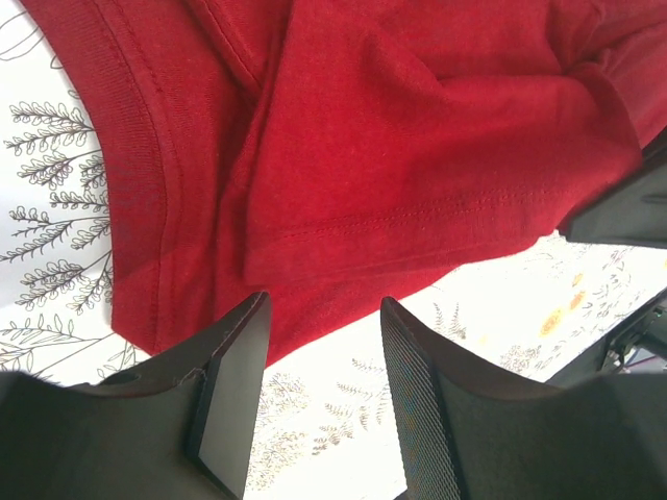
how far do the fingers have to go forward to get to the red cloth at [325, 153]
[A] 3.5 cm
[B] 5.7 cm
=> B
